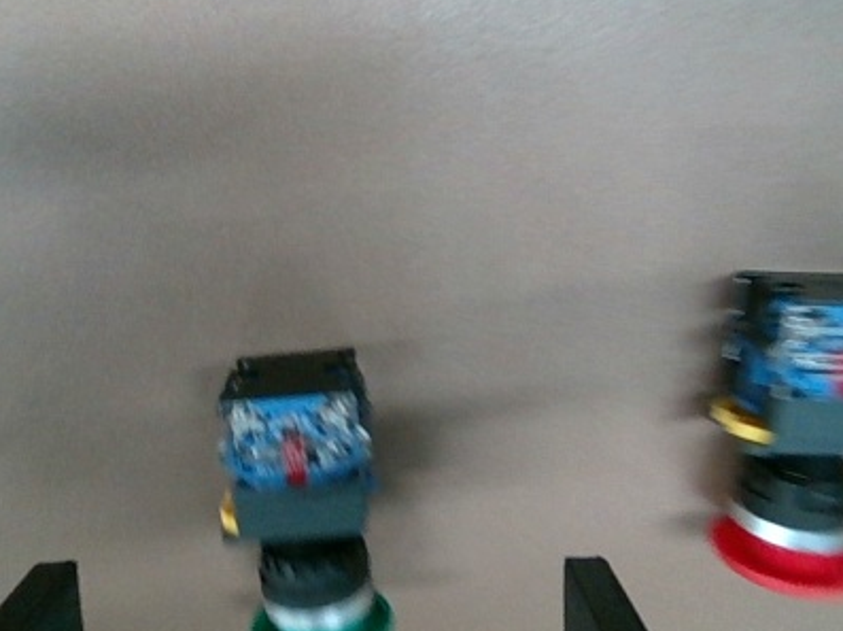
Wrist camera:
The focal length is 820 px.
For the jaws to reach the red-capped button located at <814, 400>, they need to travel 114 millimetres right, 27 millimetres up and 30 millimetres forward.
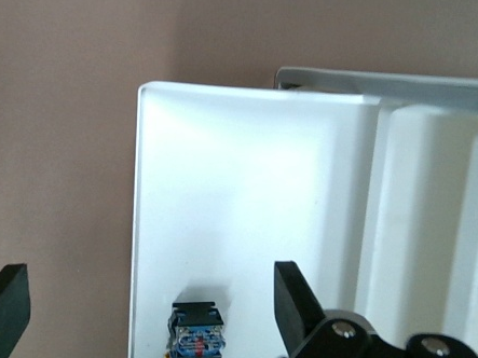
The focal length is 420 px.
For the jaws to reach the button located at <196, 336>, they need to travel 24 millimetres right, 101 millimetres down and 106 millimetres forward.
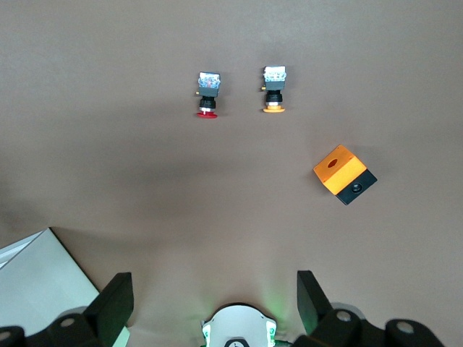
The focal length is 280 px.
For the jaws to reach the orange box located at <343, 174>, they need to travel 205 millimetres right, 23 millimetres up and 320 millimetres forward.
